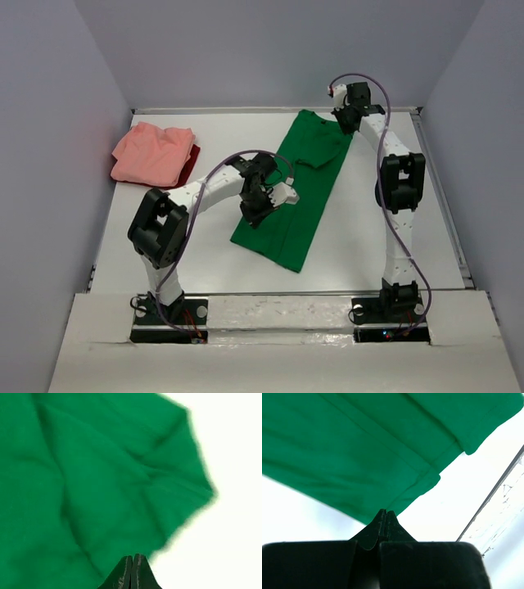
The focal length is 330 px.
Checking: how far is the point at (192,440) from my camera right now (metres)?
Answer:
Around 0.216 meters.
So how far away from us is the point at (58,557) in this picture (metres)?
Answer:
Somewhere near 0.201 meters.
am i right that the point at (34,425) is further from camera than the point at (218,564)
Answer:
No.
